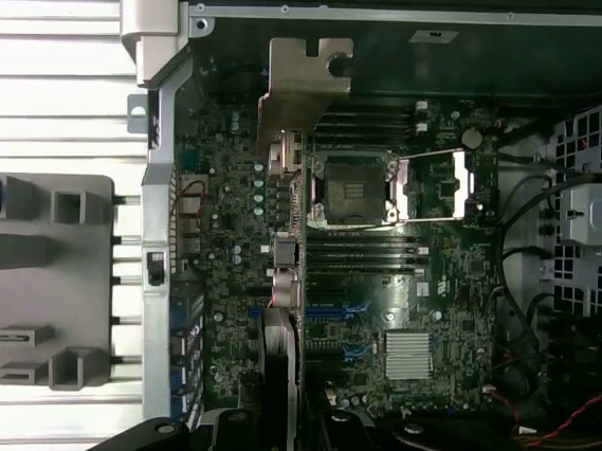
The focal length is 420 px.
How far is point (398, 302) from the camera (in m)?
0.403
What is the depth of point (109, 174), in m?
0.411
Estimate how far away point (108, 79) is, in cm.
41.0
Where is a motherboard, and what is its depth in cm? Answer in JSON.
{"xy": [396, 332], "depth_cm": 39.9}
